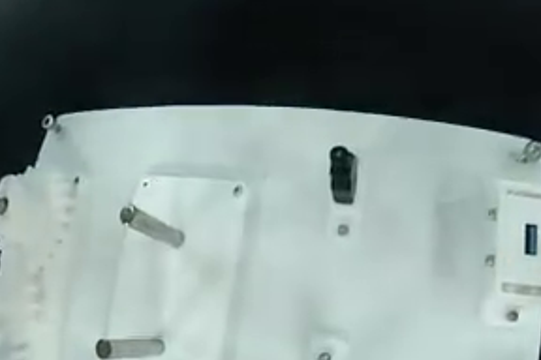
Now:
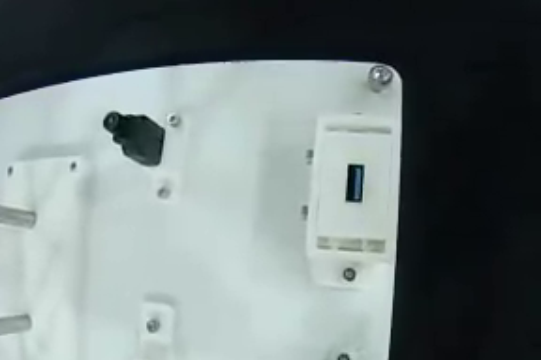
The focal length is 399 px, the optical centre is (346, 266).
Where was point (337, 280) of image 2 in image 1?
[502, 320]
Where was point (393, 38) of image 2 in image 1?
[526, 117]
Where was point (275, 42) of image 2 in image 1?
[434, 105]
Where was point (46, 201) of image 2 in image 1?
[196, 222]
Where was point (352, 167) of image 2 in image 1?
[528, 226]
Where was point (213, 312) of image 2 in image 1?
[388, 346]
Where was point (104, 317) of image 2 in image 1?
[261, 347]
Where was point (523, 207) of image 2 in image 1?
out of view
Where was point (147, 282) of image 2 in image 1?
[318, 314]
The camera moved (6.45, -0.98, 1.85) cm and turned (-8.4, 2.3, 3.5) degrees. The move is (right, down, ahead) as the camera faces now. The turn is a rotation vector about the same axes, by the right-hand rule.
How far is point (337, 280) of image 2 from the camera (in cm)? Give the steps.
Match in image 1: (502, 320)
Lens distortion: too large to triangulate
Depth ≈ 14.7 cm
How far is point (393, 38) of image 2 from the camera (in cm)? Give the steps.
Match in image 1: (526, 117)
Lens distortion: too large to triangulate
Depth ≈ 15.8 cm
